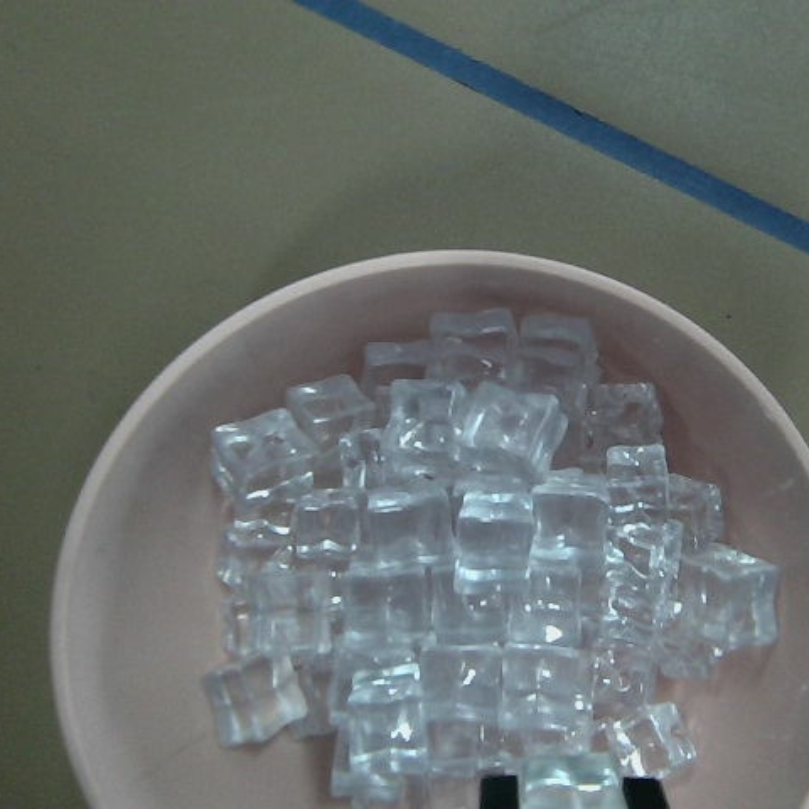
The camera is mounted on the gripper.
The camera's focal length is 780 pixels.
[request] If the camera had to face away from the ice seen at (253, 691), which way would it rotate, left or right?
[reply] right
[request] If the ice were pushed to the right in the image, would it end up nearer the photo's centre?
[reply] yes
